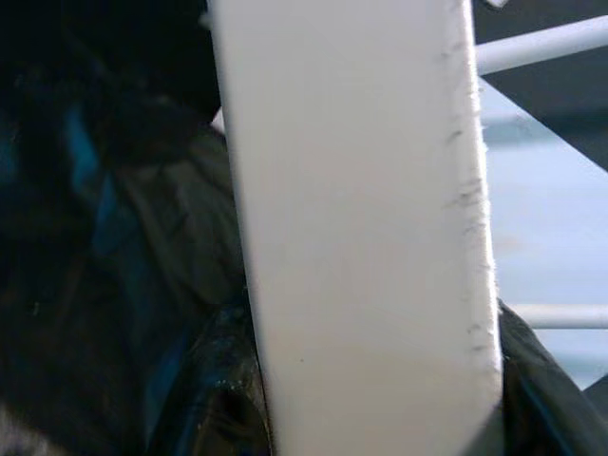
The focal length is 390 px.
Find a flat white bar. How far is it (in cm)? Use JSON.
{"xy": [361, 238], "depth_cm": 6.1}
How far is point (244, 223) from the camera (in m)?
0.064
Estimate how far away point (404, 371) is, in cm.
6.1
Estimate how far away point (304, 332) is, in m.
0.061
